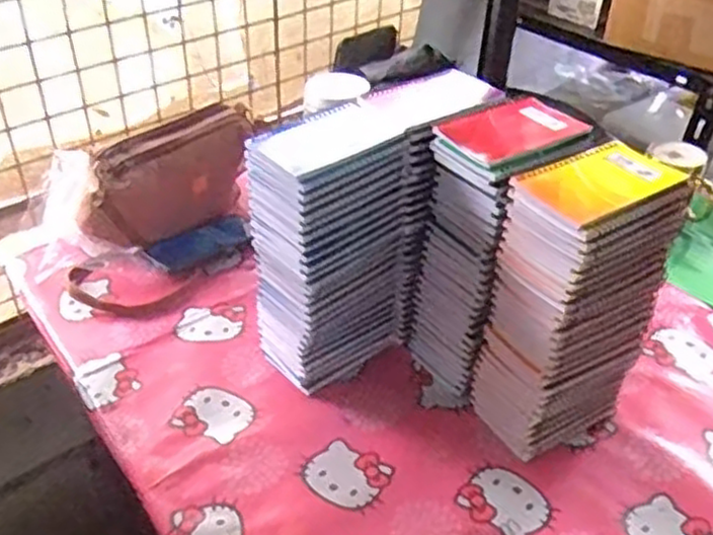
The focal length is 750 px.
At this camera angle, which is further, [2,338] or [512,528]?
[2,338]

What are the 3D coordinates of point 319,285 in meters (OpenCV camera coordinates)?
(-0.037, 0.018, 0.745)

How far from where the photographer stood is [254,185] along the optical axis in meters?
0.725

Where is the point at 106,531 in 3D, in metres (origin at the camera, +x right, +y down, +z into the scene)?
(-0.451, 0.477, 1.327)

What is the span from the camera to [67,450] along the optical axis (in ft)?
3.958

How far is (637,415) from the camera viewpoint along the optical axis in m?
0.811

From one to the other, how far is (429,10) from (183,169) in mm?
591

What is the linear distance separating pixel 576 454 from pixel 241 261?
0.471 m

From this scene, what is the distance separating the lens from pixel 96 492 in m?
1.279

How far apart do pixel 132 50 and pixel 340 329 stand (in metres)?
0.534

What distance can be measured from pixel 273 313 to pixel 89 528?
29.58 inches

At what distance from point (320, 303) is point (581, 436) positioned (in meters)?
0.304

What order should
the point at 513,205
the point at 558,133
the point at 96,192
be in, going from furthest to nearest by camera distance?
the point at 96,192, the point at 558,133, the point at 513,205

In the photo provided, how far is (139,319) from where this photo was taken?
36.06 inches

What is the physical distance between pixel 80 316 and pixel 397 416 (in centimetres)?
41.6

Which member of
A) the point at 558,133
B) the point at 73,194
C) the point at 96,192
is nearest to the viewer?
the point at 558,133

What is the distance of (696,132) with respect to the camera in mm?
1154

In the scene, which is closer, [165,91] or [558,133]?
[558,133]

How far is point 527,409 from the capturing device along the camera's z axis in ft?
2.399

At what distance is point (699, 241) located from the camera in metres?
1.057

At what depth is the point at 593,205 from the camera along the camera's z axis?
61.4 cm

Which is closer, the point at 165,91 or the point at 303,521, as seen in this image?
the point at 303,521

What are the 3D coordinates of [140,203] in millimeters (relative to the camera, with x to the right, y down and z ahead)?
(-281, -84, 958)
